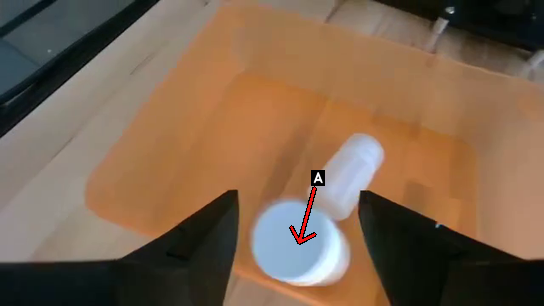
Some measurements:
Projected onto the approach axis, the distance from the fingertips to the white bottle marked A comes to 0.7 cm.
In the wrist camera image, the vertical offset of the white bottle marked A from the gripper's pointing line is 2.6 cm down.
